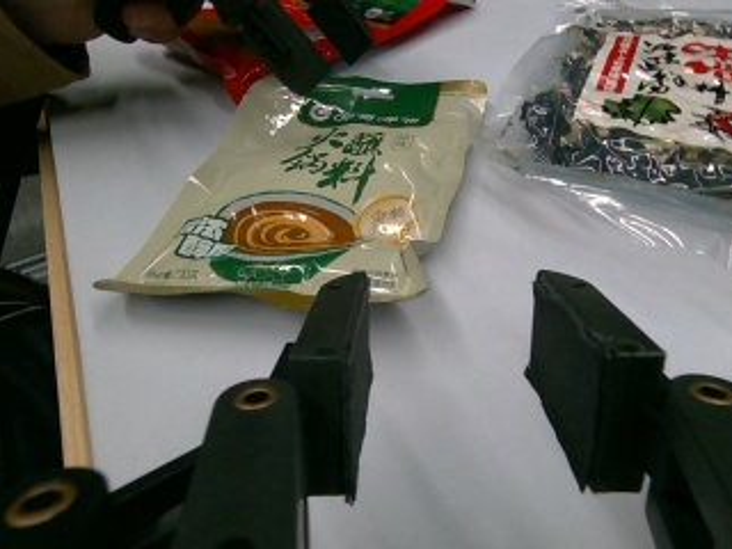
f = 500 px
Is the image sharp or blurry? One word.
Blurry
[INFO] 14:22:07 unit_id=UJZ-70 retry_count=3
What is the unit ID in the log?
The unit ID is UJZ-70.
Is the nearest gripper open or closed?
The nearest gripper is open.
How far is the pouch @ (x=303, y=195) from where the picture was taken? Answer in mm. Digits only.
221
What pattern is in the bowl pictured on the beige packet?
There is a swirl pattern in the brown sauce.
